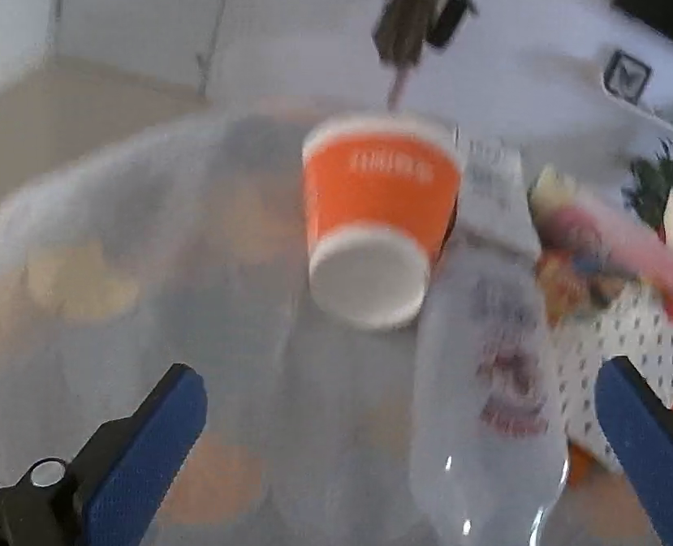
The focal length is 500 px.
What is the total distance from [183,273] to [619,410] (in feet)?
0.627

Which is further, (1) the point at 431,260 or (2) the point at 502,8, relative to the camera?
(2) the point at 502,8

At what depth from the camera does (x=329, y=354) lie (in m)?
0.219

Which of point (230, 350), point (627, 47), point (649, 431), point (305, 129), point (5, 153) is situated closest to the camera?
point (649, 431)

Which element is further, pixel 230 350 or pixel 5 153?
pixel 5 153

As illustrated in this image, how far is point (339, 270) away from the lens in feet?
0.672

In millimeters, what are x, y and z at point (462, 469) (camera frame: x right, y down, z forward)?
(40, 66, 153)

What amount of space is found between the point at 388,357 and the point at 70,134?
64.02 inches

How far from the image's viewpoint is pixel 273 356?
21.0 cm

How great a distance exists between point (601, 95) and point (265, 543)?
1948 millimetres

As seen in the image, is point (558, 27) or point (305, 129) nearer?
point (305, 129)

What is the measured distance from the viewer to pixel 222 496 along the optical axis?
0.524ft

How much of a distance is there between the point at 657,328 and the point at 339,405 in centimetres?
16.0

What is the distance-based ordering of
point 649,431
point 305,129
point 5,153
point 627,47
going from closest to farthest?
point 649,431, point 305,129, point 5,153, point 627,47

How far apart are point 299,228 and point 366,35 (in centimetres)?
155.2

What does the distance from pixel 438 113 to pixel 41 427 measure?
1.813 m

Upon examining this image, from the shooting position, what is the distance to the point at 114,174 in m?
0.263

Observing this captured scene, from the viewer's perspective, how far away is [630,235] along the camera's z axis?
298 millimetres

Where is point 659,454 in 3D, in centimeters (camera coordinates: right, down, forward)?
(5.6, 3.4, 7.2)

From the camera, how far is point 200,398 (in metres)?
0.107

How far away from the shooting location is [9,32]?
1.421 meters

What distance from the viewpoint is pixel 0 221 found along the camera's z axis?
8.29 inches

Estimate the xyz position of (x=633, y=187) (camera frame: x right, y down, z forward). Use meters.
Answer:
(1.262, -0.350, 1.846)
